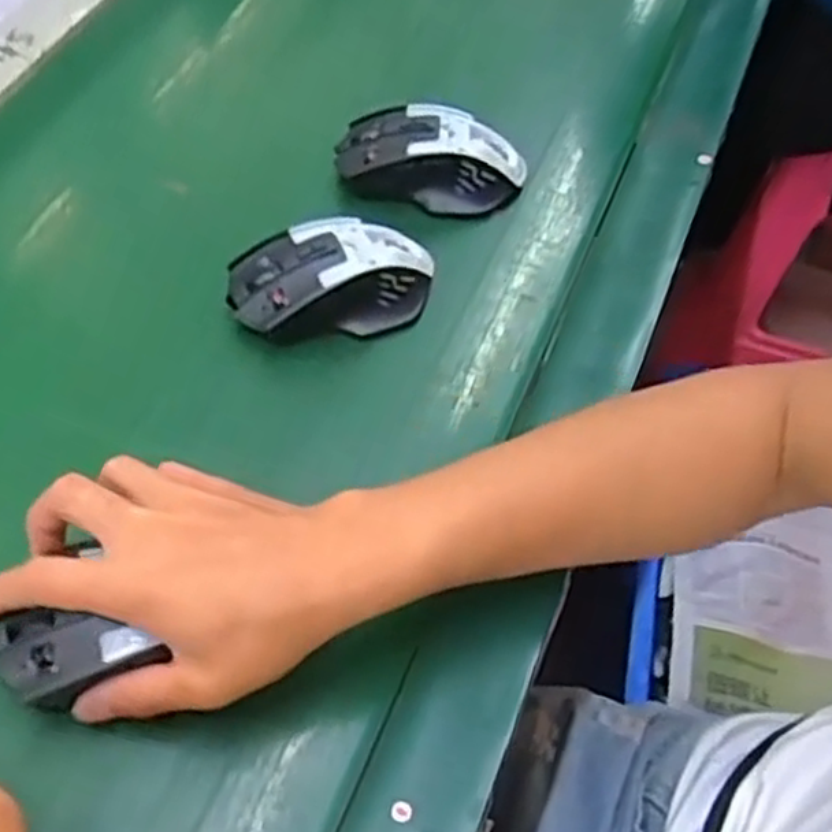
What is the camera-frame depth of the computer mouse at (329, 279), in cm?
52.8
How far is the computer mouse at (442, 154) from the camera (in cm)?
58.7
